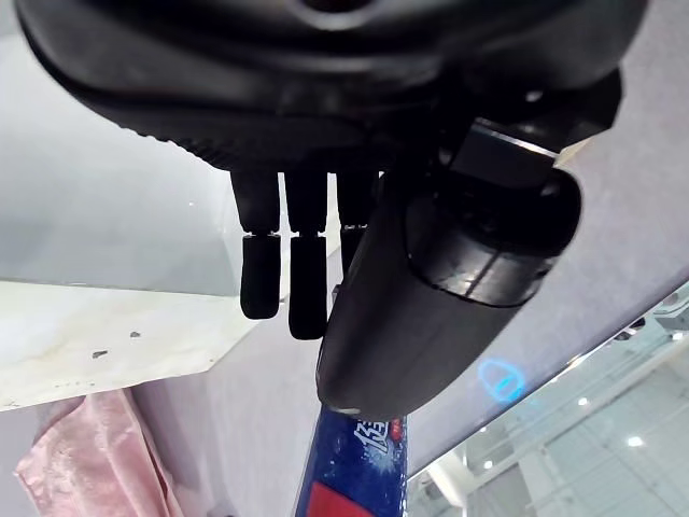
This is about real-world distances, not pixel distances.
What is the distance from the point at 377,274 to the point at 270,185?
86mm

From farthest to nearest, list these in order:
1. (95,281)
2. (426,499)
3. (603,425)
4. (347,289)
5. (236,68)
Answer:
(426,499) > (603,425) > (95,281) > (347,289) > (236,68)

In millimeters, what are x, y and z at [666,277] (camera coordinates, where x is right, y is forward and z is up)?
(361, 379, -8)

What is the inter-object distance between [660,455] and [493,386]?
18.1cm

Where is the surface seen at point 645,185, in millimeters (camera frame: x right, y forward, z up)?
(357, 403, 105)

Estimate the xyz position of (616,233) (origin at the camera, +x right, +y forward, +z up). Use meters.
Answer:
(0.323, 0.408, 0.047)

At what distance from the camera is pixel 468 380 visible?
448mm

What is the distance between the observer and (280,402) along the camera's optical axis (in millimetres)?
557

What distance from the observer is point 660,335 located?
37.2cm

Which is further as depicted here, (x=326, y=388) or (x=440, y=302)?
(x=326, y=388)

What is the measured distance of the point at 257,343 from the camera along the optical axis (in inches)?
23.10

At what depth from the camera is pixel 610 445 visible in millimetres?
372

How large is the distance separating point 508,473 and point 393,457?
399 mm

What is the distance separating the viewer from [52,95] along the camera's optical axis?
22.3 centimetres

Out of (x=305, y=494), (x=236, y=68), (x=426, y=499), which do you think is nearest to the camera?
(x=236, y=68)

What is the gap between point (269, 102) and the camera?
0.162 feet

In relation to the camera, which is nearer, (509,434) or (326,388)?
(326,388)

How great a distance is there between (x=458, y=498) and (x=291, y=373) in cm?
30.2

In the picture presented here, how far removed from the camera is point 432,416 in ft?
1.504

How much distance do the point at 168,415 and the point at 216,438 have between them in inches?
4.33

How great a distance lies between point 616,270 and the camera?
40.1 cm

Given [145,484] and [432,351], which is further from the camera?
[145,484]

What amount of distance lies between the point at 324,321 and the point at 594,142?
0.479 meters
